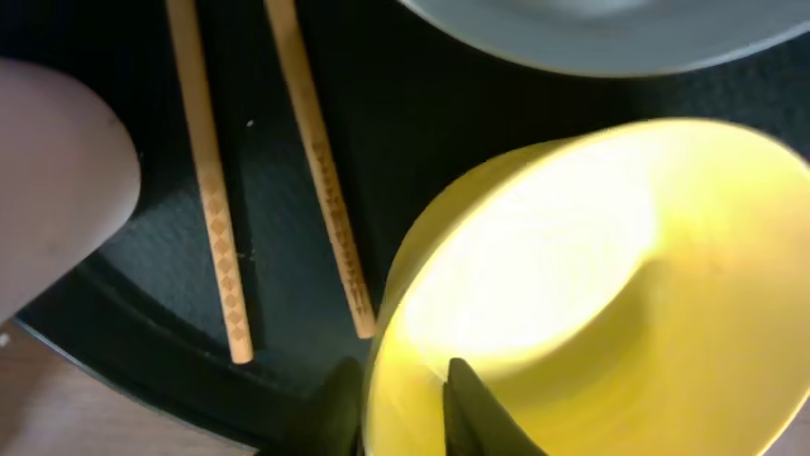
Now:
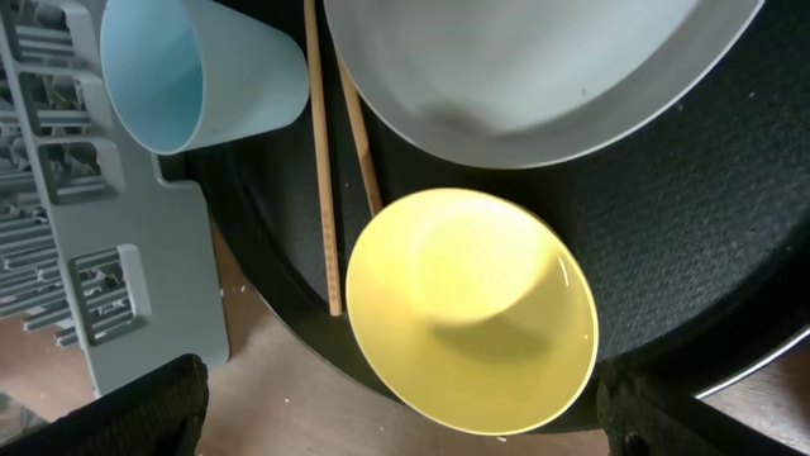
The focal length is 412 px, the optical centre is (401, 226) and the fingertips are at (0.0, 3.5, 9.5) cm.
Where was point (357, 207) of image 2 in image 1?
[272, 159]
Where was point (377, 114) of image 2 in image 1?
out of view
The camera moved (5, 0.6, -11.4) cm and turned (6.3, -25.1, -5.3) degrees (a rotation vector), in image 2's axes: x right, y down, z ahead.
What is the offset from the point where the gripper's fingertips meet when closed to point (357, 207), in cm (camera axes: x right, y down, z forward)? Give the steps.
In image 1: (272, 159)
Lens distortion: small
With the camera's turn undone = (272, 159) rotated by (-6.3, 25.1, 5.3) degrees = (461, 204)
Disparity in x = 461 − 357 = 104 px
Pixels from centre = 461 − 401 = 60 px
Depth = (focal length × move right − pixels from centre × move ahead) / disparity = (412 × 5 − 60 × (-11.4)) / 104 = (2060 − (-684)) / 104 = 2744 / 104 = 26.4 cm
Right of the camera = (x − centre x) × depth / focal length = (357 − 401) × 26.4 / 412 = -2.8 cm
Down from the camera = (y − centre y) × depth / focal length = (207 − 226) × 26.4 / 412 = -1.2 cm
Offset = (right, down, depth) − fingertips = (-2.8, -1.2, 26.4) − (0.0, 3.5, 9.5) = (-2.8, -4.7, 16.9) cm
Between the fingers? no
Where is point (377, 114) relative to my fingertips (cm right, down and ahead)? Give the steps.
In image 1: out of view, so can't triangulate
Depth ≈ 21.2 cm
Right of the camera = (x − centre x) × depth / focal length = (377 − 401) × 21.2 / 412 = -1.2 cm
Down from the camera = (y − centre y) × depth / focal length = (114 − 226) × 21.2 / 412 = -5.8 cm
Offset = (right, down, depth) − fingertips = (-1.2, -5.8, 21.2) − (0.0, 3.5, 9.5) = (-1.2, -9.3, 11.7) cm
Between the fingers? no
